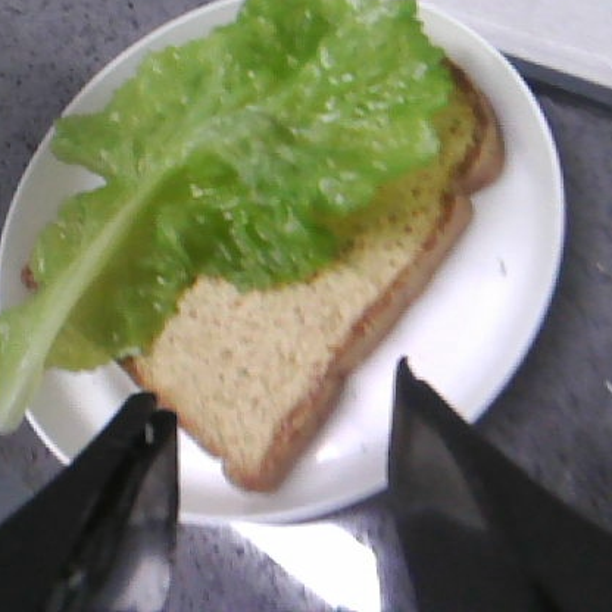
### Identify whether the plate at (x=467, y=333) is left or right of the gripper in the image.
Right.

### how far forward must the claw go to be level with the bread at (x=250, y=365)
3.2 in.

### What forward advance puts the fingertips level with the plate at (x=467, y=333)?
3.3 in.

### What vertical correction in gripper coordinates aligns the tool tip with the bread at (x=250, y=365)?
Down by 1.4 in.

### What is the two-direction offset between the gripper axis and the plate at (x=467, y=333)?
Right by 2.1 in, down by 1.0 in.

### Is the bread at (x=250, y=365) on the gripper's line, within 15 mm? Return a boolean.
False

